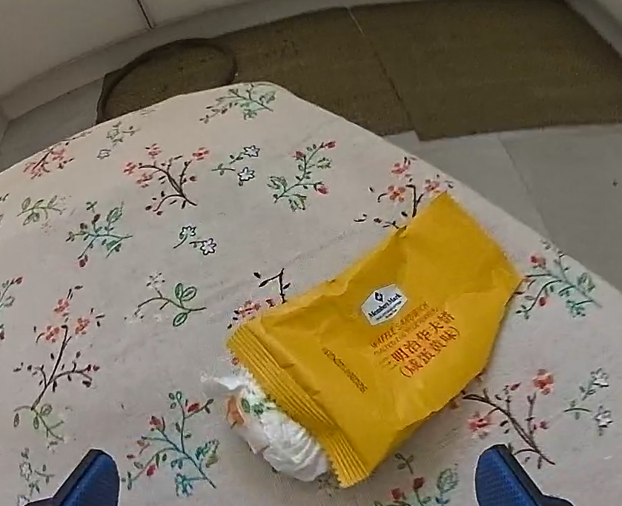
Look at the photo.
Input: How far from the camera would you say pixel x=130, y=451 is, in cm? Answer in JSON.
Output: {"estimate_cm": 18.4}
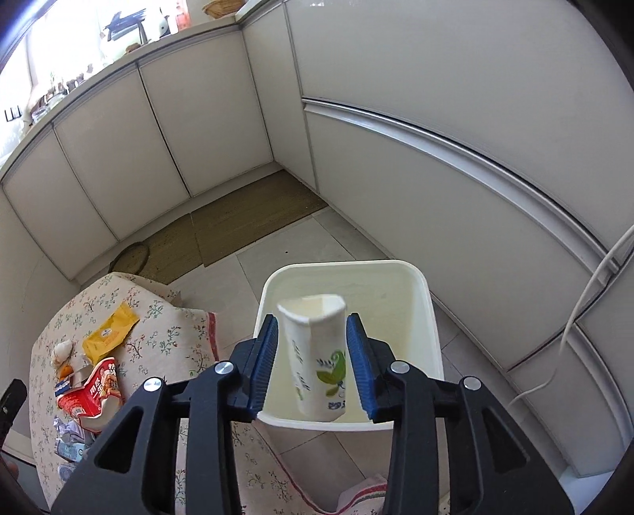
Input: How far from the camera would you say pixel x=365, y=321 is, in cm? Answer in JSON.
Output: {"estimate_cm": 44.3}
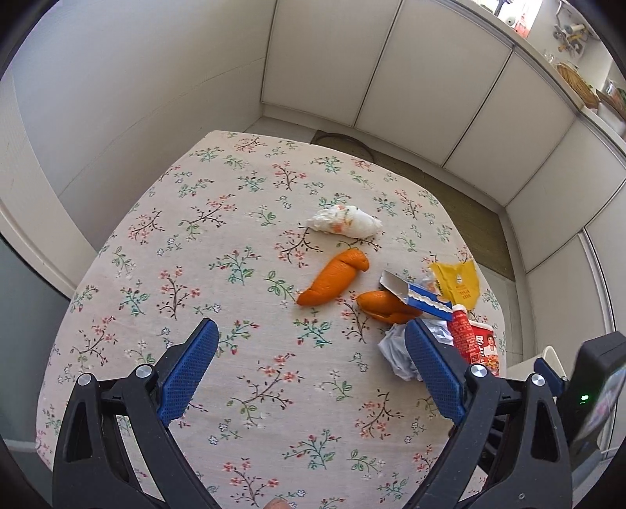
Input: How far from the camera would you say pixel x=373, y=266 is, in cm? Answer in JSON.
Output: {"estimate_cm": 29.7}
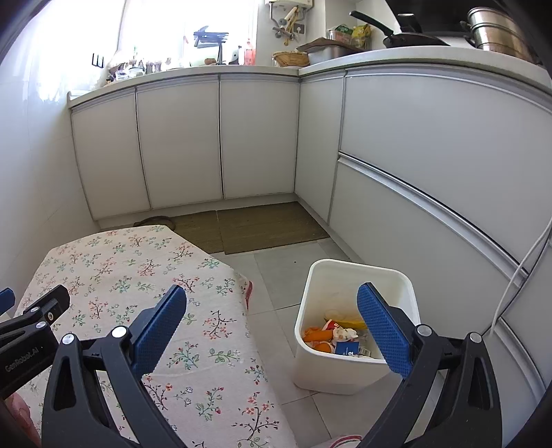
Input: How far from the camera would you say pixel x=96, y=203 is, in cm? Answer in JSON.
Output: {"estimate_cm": 87.0}
